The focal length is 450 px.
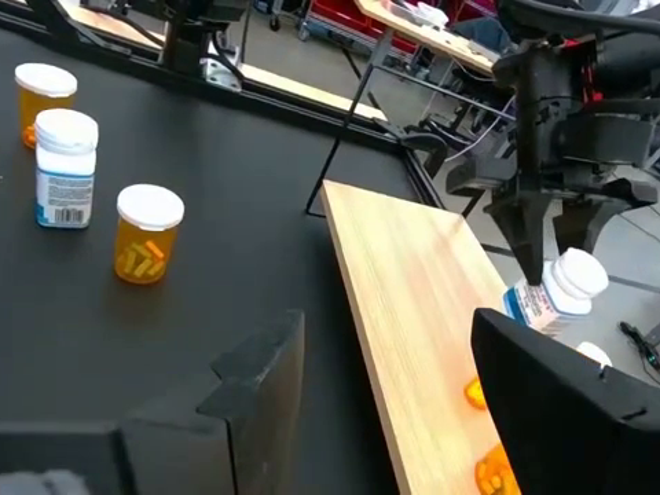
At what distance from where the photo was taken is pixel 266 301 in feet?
1.272

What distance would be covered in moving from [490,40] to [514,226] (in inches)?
117.60

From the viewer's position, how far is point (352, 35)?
402.2 centimetres

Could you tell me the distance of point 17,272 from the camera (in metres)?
0.317

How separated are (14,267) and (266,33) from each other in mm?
3716

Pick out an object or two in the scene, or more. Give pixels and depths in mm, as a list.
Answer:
- bottle (556, 292): 351 mm
- shelf board (411, 303): 388 mm

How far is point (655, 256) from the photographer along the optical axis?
3462mm

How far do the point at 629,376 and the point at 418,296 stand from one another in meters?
0.334

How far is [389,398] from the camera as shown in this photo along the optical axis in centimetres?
30.1

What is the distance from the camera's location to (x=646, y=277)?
10.083 feet

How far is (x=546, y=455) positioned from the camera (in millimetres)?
73

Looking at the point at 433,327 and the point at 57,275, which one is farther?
the point at 433,327

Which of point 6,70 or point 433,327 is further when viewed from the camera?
point 6,70

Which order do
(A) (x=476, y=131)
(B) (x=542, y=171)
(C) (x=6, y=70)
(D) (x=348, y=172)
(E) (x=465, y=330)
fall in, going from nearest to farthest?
1. (B) (x=542, y=171)
2. (E) (x=465, y=330)
3. (C) (x=6, y=70)
4. (D) (x=348, y=172)
5. (A) (x=476, y=131)

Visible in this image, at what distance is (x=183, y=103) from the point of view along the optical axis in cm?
58.6

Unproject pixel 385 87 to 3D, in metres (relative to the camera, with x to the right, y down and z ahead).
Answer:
(0.464, -1.323, 3.673)

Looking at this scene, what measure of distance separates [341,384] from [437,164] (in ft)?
1.740

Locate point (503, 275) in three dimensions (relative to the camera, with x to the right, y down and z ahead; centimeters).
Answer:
(90.2, 14.7, 227.2)
